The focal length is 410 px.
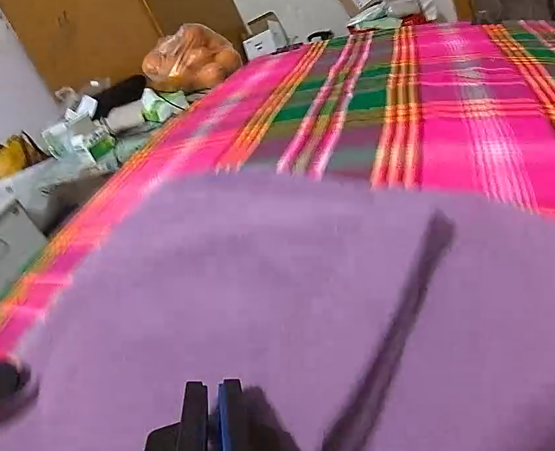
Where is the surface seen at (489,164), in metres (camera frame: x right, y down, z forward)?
(0.127, -0.040, 0.219)

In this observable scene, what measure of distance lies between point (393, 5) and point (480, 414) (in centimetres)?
145.7

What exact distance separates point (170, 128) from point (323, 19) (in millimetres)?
1373

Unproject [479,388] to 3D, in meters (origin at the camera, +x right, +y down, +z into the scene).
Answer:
(0.067, 0.048, 0.112)

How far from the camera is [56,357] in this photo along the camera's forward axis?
179 mm

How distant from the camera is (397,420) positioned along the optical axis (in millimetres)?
114

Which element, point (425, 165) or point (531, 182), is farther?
point (425, 165)

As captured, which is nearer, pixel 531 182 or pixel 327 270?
pixel 327 270

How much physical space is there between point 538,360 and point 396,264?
0.208 feet

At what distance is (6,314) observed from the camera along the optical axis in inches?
10.75

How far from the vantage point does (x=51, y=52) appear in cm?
151.2

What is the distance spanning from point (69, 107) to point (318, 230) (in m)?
1.212

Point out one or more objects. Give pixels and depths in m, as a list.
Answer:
- pink plaid bedspread (514, 133): 0.239 m
- purple garment (349, 299): 0.143 m

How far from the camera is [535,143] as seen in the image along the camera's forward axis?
0.222 m

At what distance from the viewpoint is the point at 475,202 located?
17.4cm

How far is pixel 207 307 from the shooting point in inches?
6.63

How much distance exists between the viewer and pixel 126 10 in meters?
1.262

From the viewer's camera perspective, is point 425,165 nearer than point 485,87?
Yes
